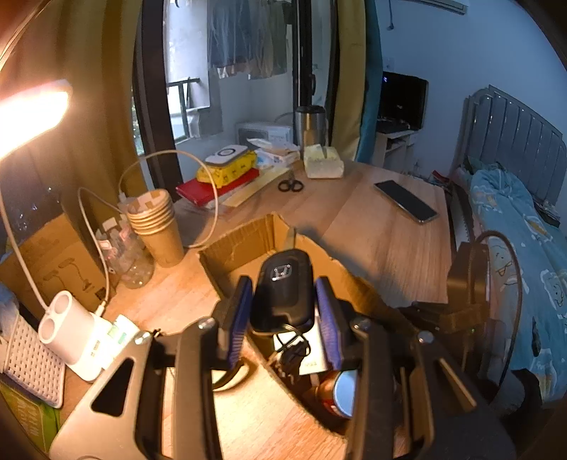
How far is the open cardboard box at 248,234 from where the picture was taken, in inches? 11.8 in, roughly.
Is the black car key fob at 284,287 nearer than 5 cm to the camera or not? No.
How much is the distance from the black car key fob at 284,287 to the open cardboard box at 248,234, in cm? approx 19.2 cm
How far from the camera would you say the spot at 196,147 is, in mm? 2014 mm.
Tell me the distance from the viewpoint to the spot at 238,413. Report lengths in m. Estimated at 0.160 m.
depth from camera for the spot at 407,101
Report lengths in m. 1.333 m from the camera.
